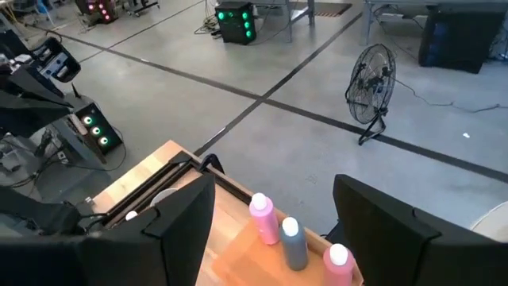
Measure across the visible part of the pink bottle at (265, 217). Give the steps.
True size ≈ 4.5 cm
Edge pixels: (255, 221), (275, 215)
Size in pixels = √((275 - 255)² + (221 - 215)²) = 21 px
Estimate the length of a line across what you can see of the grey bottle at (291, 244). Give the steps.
True size ≈ 4.5 cm
Edge pixels: (282, 246), (306, 241)
Size in pixels = √((306 - 282)² + (246 - 241)²) = 25 px
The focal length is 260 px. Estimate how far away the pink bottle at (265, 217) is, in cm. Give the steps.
Distance from the camera = focal length × true size / size in pixels = 260 × 4.5 / 21 = 55.7 cm
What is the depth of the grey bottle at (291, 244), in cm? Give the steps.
Distance from the camera = focal length × true size / size in pixels = 260 × 4.5 / 25 = 46.8 cm
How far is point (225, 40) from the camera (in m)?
3.72
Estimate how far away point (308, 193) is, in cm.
166.2
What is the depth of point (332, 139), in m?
1.97
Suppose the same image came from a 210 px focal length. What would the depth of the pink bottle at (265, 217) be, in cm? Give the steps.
Distance from the camera = focal length × true size / size in pixels = 210 × 4.5 / 21 = 45.0 cm
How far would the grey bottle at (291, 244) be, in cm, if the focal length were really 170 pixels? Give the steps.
Distance from the camera = focal length × true size / size in pixels = 170 × 4.5 / 25 = 30.6 cm
